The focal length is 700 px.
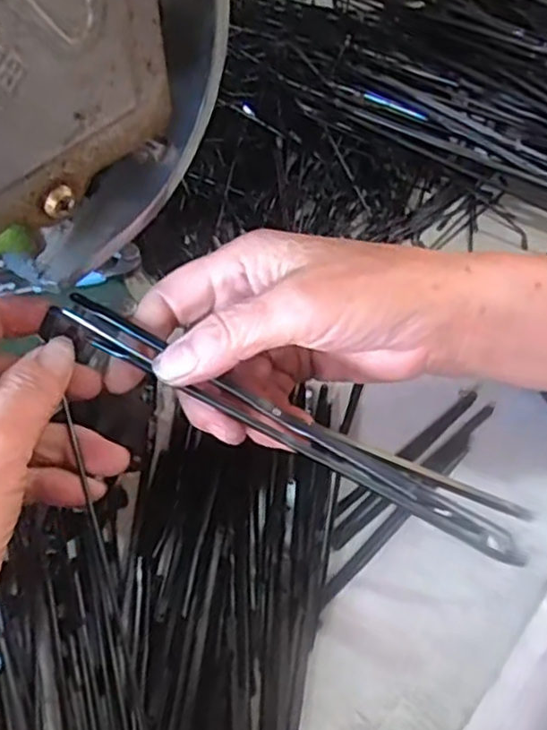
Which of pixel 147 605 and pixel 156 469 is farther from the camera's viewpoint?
pixel 156 469

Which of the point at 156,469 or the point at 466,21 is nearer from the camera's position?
the point at 156,469

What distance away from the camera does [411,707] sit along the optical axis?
0.845 feet

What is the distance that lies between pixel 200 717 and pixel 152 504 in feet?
0.283

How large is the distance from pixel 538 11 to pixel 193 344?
14.91 inches

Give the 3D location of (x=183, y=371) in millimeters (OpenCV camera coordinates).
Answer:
(-32, 2, 247)

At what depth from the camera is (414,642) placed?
0.269 metres

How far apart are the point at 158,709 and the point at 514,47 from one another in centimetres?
42.8

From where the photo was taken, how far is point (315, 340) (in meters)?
0.245

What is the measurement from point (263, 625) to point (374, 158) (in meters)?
0.261

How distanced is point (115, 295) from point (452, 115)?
0.224m

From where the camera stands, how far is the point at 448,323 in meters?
0.259

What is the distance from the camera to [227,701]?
0.252 metres

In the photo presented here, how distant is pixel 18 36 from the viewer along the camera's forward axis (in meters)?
0.150

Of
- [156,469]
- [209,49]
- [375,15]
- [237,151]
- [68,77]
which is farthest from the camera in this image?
[375,15]

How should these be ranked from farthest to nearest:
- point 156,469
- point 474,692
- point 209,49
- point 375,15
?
point 375,15
point 156,469
point 474,692
point 209,49

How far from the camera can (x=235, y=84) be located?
0.412 metres

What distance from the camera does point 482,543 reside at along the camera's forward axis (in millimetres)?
235

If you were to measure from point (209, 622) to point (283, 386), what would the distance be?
0.097m

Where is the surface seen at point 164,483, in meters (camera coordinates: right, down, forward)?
(-0.048, 0.051, 0.301)

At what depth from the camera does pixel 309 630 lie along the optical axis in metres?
0.268

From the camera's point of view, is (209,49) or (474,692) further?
(474,692)

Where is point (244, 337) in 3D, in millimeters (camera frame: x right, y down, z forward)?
(-10, -10, 242)
